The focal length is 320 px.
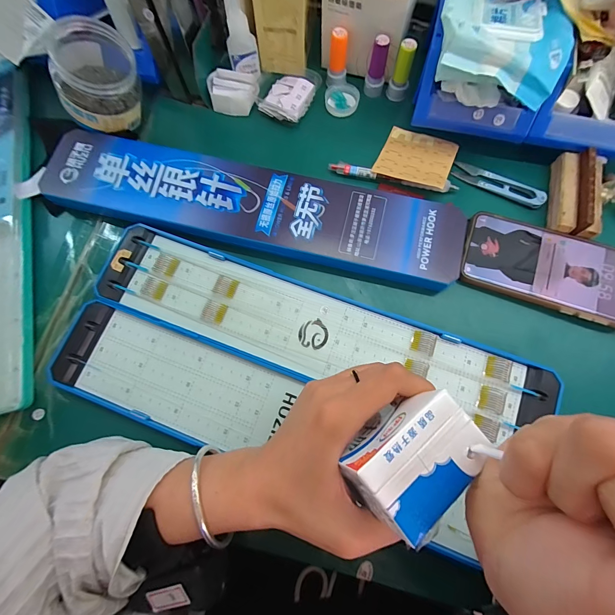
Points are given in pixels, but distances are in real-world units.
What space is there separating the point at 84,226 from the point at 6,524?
0.282 meters

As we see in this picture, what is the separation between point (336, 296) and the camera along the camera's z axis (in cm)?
32.9

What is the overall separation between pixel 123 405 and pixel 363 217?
0.970 feet

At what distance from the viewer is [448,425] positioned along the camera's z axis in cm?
16.1

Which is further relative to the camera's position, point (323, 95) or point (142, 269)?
point (323, 95)

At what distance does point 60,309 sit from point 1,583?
227mm

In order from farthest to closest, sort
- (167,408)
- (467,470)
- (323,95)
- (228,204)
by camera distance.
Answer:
(323,95) → (228,204) → (167,408) → (467,470)

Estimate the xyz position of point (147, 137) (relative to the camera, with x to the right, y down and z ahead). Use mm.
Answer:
(-194, -207, 391)

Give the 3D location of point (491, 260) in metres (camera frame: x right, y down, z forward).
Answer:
(0.187, -0.047, 0.326)

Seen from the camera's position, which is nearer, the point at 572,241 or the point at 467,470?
the point at 467,470

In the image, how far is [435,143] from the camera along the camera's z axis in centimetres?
37.5

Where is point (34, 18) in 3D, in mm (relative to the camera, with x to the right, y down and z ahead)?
(-282, -298, 332)

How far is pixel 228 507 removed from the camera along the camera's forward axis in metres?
0.209

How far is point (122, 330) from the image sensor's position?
0.322 metres

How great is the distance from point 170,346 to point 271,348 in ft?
0.329

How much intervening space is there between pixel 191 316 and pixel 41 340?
0.496 ft

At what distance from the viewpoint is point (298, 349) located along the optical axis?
0.312 metres

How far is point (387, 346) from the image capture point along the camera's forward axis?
310mm

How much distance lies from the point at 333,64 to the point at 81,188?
1.057 ft

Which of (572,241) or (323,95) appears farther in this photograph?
(323,95)

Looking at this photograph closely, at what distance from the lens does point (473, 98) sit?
0.322 m

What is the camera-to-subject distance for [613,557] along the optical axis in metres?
0.101

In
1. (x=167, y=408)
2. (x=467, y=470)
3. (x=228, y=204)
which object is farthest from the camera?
(x=228, y=204)
